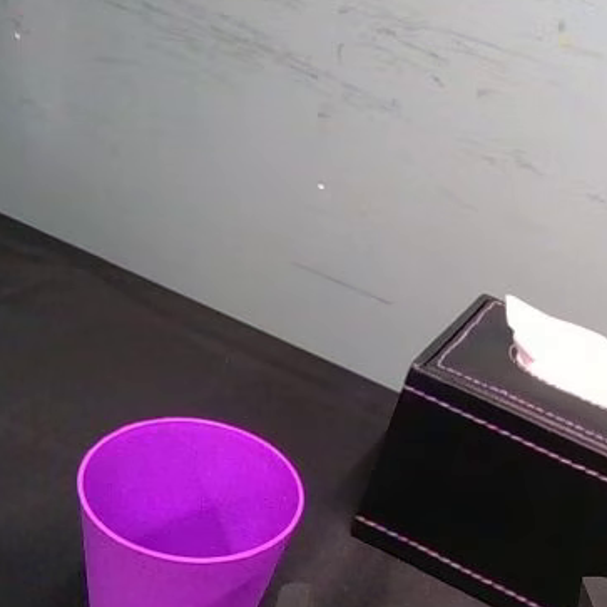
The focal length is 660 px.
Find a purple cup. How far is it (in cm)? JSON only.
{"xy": [191, 502], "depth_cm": 22.9}
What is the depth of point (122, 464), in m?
0.204
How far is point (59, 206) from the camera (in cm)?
79.5
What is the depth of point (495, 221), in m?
0.630
